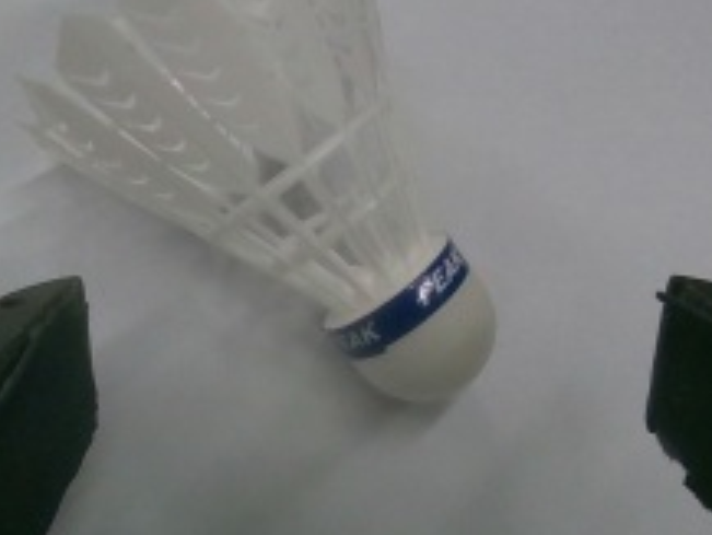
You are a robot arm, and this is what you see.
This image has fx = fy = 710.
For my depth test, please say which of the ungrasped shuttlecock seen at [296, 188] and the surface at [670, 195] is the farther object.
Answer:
The more distant is the surface at [670, 195].
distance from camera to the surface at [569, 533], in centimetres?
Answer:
It's 13.3 cm away.
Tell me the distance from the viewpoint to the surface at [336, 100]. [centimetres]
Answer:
The camera is 10.2 cm from the surface at [336, 100].
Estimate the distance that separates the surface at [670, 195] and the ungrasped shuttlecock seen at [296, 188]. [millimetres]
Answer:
It comes to 119 mm.
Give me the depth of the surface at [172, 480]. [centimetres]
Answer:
10.9 cm or so.
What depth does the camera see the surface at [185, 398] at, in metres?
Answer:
Close to 0.116 m.
